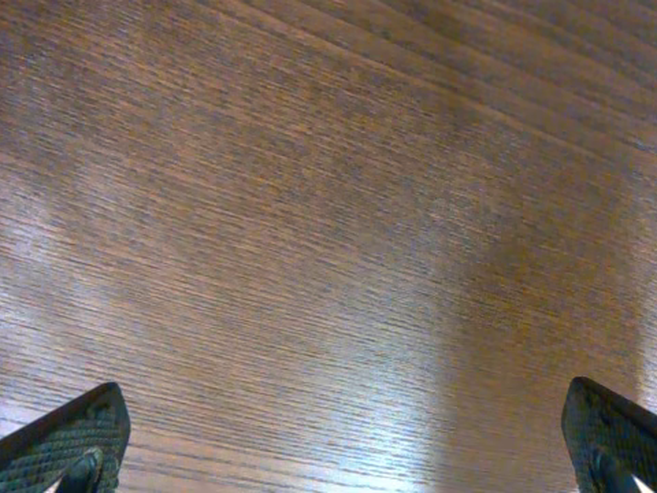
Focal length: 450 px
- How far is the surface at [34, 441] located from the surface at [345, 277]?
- roughly 0.090 metres
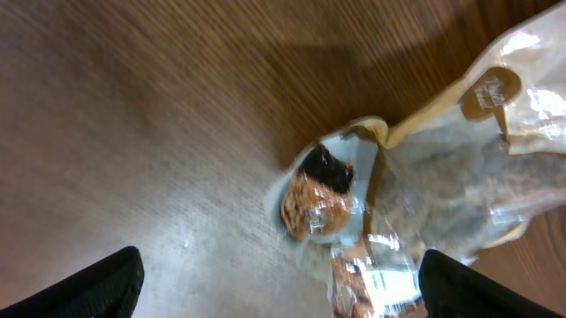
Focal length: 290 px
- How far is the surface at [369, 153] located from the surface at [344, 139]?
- roughly 0.015 metres
